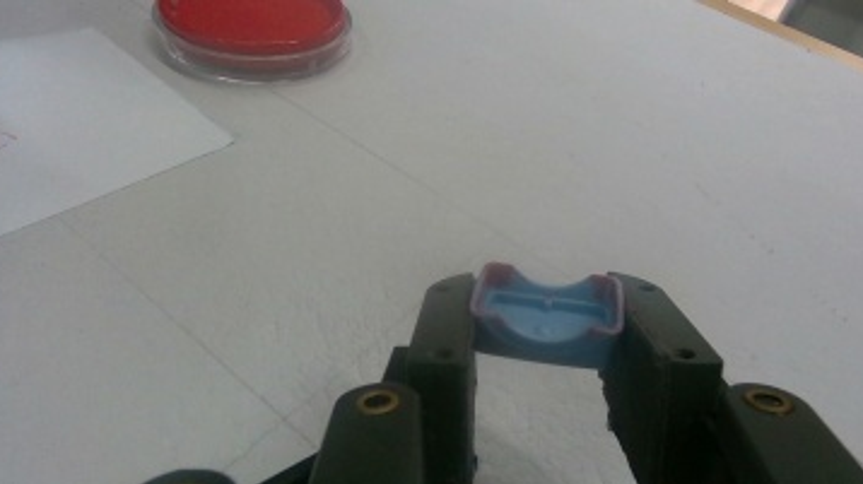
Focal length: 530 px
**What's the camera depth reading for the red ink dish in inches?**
Its depth is about 8.5 in.

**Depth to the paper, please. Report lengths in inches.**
I'd estimate 7.1 in.

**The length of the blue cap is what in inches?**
Best guess, 0.9 in.

